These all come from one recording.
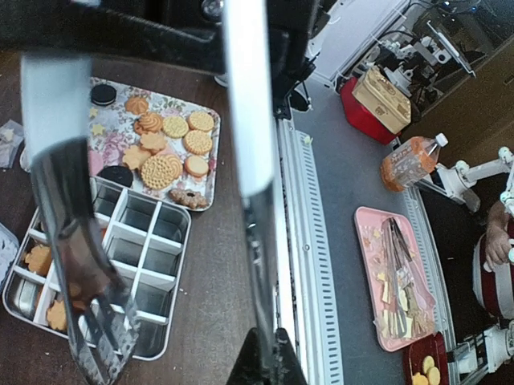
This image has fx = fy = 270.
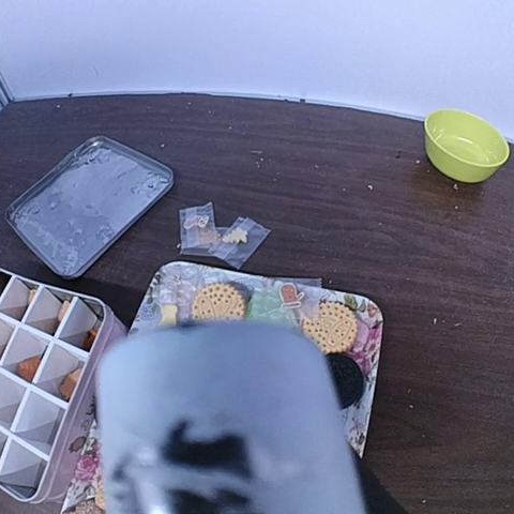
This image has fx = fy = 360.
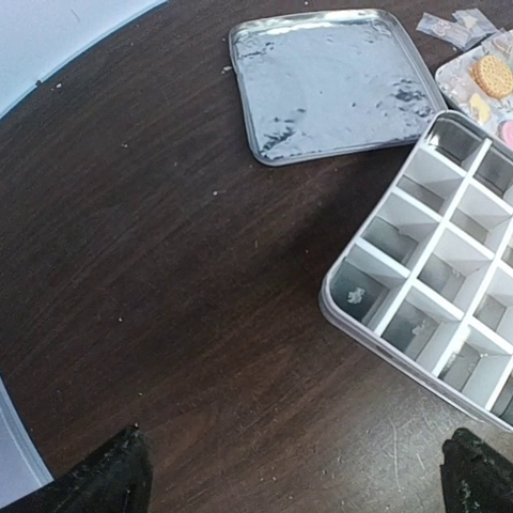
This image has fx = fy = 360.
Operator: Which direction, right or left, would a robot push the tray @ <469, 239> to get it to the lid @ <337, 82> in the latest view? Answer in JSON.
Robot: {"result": "left"}
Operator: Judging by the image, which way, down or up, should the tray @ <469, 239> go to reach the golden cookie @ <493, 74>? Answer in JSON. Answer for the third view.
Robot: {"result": "up"}
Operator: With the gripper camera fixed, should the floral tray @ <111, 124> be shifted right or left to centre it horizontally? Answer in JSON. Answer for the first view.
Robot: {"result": "right"}
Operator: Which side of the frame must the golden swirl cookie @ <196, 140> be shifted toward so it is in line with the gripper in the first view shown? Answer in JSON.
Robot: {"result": "right"}
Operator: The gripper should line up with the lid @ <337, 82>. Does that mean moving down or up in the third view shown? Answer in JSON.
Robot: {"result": "up"}
